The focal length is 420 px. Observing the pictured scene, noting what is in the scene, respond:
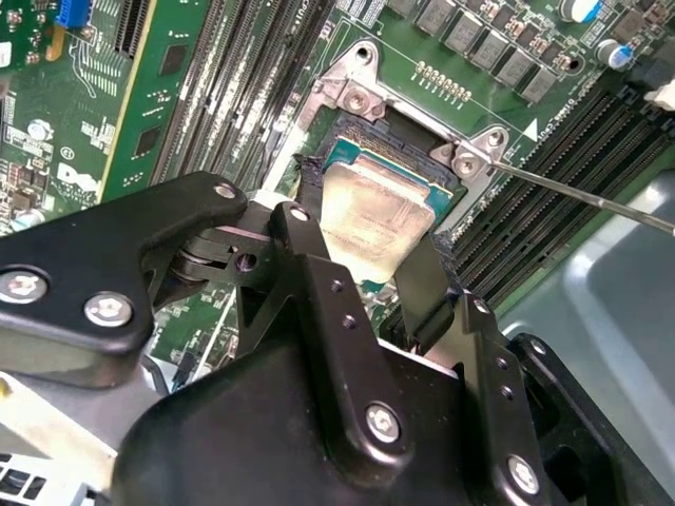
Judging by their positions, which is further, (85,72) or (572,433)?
(85,72)

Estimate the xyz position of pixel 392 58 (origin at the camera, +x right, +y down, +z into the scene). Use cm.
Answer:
(1.9, -6.3, 13.7)

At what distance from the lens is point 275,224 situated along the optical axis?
4.29 inches

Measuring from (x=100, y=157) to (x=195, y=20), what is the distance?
0.07 meters

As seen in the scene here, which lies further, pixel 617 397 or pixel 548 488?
pixel 617 397

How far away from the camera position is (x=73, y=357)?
57 millimetres

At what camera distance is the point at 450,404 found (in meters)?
0.08

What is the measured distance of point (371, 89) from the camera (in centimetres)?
14.0

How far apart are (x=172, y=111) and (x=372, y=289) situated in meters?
0.10

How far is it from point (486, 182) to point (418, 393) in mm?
103

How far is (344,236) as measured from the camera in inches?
5.99

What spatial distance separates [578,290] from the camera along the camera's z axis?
0.17 meters

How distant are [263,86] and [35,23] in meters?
0.07

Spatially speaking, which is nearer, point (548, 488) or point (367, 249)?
point (548, 488)

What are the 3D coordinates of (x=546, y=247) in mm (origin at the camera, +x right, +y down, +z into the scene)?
(88, -2, 173)

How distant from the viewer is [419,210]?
0.474 ft

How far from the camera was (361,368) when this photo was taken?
7.0cm

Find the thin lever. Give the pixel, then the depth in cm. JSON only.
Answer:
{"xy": [591, 198], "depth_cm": 10.8}
